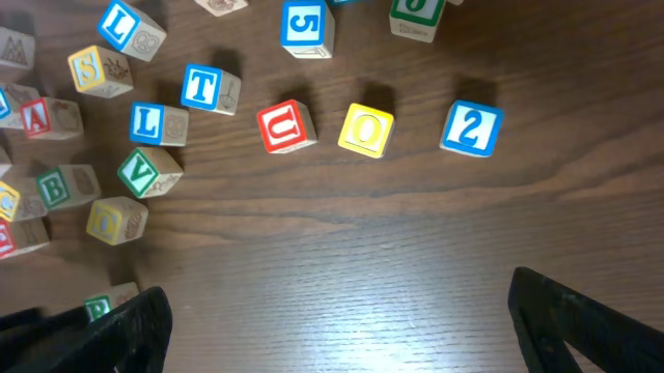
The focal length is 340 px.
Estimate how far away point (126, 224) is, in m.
0.275
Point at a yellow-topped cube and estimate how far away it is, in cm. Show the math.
Pixel: (98, 65)
Edges: (93, 45), (108, 97)
Apparent size = √((108 − 93)² + (97 − 45)²) = 54 px
Physical size ≈ 4.2 cm
Distance = focal length × physical size / apparent size = 340 × 4.2 / 54 = 26.4 cm
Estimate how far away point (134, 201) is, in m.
0.297
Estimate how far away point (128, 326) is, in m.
0.077
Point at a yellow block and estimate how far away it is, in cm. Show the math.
Pixel: (367, 124)
Edges: (359, 153), (374, 108)
Apparent size = √((374 − 359)² + (153 − 108)²) = 47 px
Physical size ≈ 3.0 cm
Distance = focal length × physical size / apparent size = 340 × 3.0 / 47 = 21.7 cm
